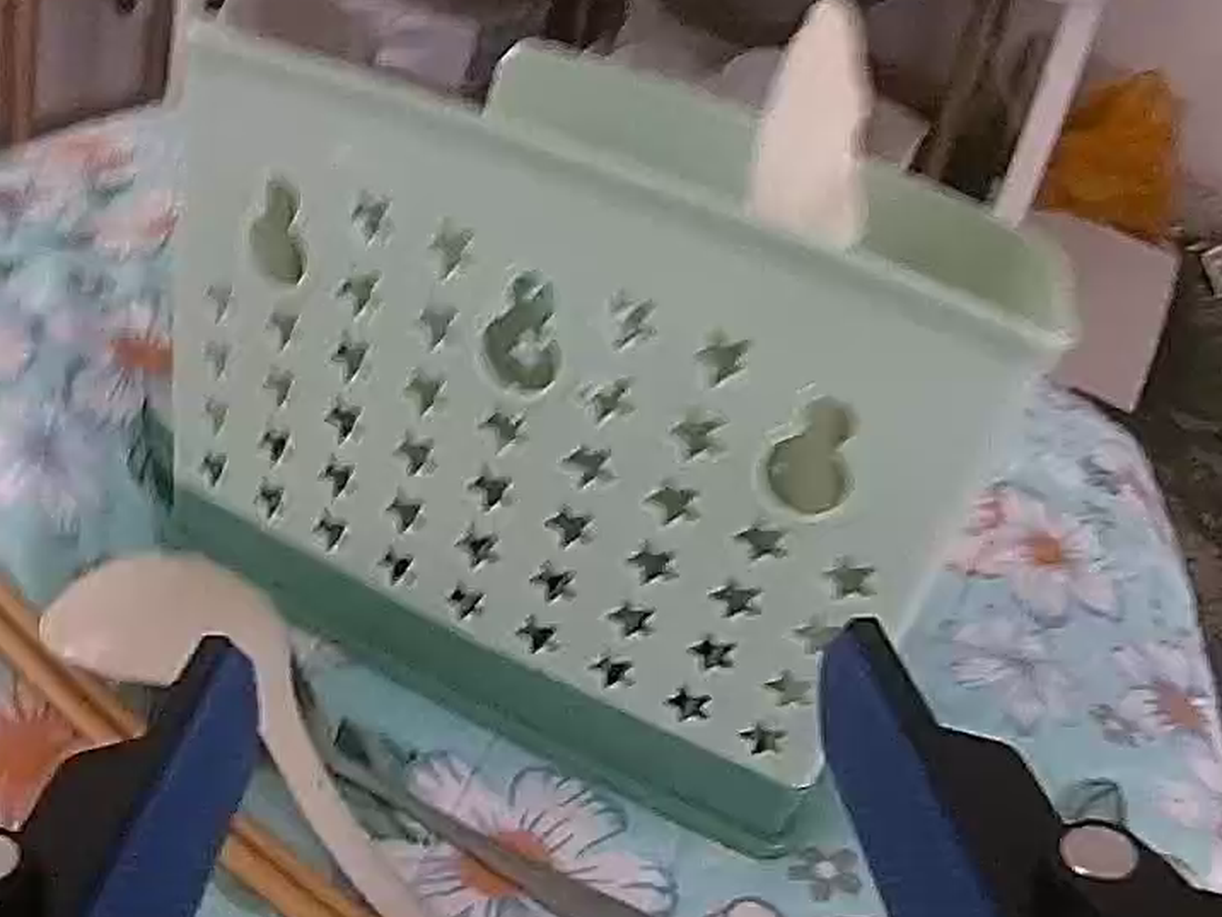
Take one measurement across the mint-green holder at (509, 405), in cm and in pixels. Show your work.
Actual size ≈ 15.1 cm
Edges: (394, 667), (679, 86)
Size in pixels = √((679 - 394)² + (667 - 86)²) = 647 px
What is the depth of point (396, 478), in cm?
22.7
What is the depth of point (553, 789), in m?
0.23
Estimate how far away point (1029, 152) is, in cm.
90.0
